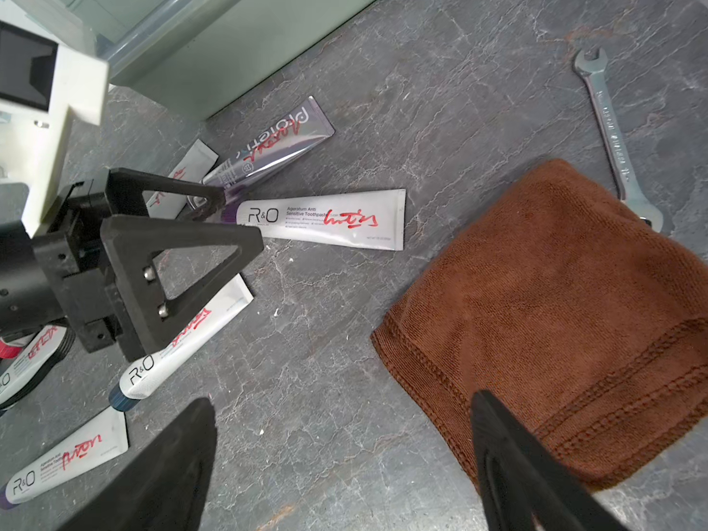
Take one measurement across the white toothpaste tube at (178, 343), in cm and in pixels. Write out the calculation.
Actual size ≈ 17.0 cm
Edge pixels: (112, 405), (244, 283)
Apparent size = √((244 - 112)² + (405 - 283)²) = 180 px
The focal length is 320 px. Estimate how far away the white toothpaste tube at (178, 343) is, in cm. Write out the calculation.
Depth = focal length · actual size / apparent size = 320 · 17.0 / 180 = 30.2 cm
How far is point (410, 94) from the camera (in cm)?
30.3
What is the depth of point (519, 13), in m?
0.283
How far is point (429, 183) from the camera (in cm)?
27.7
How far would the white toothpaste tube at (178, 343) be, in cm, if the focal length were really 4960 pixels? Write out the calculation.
Depth = focal length · actual size / apparent size = 4960 · 17.0 / 180 = 468.4 cm
